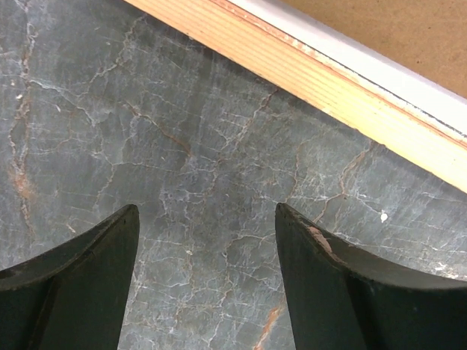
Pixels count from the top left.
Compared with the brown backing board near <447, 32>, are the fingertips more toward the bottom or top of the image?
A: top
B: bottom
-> B
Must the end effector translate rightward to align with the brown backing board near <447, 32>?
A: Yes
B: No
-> A
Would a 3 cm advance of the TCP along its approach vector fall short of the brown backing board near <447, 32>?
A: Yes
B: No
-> A
